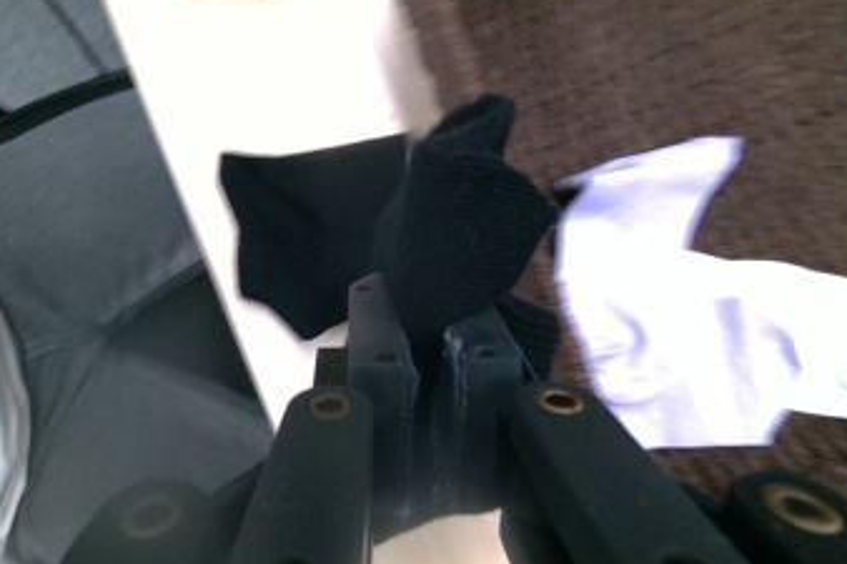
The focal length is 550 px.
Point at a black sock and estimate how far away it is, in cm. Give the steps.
Location: (309, 199)
Opposite edges: (312, 155), (330, 324)
Apparent size = √((330 − 312)² + (324 − 155)²) = 170 px
Actual size ≈ 11.0 cm
Depth = focal length × actual size / apparent size = 550 × 11.0 / 170 = 35.6 cm
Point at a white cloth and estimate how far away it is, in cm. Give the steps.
Location: (727, 342)
Opposite edges: (693, 142), (759, 441)
Apparent size = √((759 − 693)² + (441 − 142)²) = 306 px
Actual size ≈ 17.5 cm
Depth = focal length × actual size / apparent size = 550 × 17.5 / 306 = 31.5 cm
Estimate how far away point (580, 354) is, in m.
0.291
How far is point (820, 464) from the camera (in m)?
0.310
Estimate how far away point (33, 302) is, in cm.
48.4
